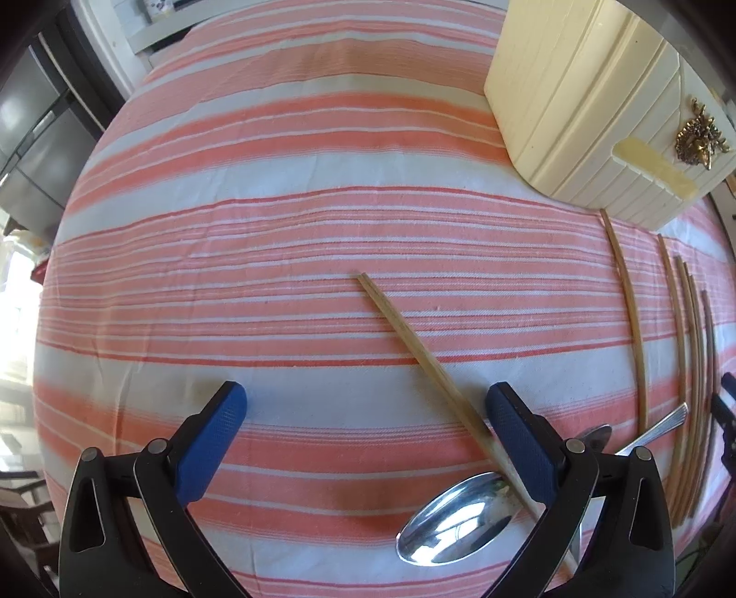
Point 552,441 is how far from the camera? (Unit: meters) Approximately 0.064 meters.
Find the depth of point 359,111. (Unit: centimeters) Approximately 14.3 centimeters.
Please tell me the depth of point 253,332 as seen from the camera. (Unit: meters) Approximately 0.112 meters.
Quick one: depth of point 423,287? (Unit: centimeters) Approximately 11.6 centimeters.
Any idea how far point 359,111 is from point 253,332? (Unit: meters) Approximately 0.139 meters.
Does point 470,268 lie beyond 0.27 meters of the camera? No.
